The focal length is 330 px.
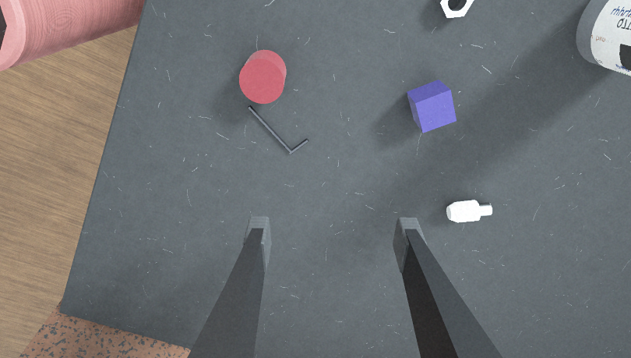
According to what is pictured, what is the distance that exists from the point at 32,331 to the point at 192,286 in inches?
70.60

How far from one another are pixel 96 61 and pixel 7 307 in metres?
1.30

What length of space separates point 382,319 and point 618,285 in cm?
28.0

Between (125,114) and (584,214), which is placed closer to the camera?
(125,114)

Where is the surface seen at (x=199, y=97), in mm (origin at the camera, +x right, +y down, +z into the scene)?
(-90, -64, 257)

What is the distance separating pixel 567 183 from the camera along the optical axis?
308 mm

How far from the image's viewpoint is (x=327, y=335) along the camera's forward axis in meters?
0.43

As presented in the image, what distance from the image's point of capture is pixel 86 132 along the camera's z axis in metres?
1.02

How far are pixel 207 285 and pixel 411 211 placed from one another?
240mm

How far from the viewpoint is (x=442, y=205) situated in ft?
1.05

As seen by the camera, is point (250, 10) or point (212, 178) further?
point (212, 178)

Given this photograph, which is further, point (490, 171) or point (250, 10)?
point (490, 171)

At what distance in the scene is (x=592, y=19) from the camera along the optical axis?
0.22 meters

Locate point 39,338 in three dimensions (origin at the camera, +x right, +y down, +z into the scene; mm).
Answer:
(-324, 186, 386)

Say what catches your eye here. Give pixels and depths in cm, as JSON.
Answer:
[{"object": "plug", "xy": [468, 210], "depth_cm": 30.2}, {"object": "hex key", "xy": [276, 134], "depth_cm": 27.3}, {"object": "nut", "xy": [458, 9], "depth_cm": 22.1}, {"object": "cube", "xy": [431, 105], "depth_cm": 23.8}, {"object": "cylinder", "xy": [262, 76], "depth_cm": 22.2}]

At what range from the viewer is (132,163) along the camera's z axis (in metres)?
0.29

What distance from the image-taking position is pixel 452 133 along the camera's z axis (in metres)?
0.28

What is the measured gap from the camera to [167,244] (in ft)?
1.11
